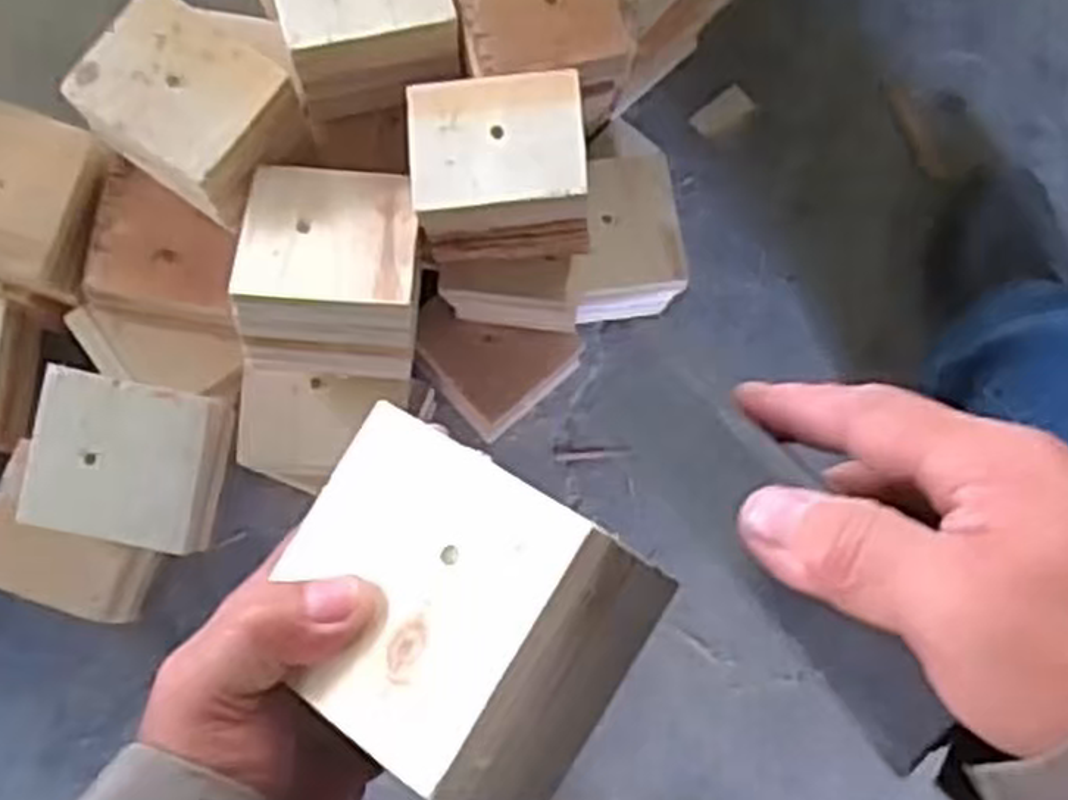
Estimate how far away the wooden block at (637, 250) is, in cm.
76.7
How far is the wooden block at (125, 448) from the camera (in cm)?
64.0
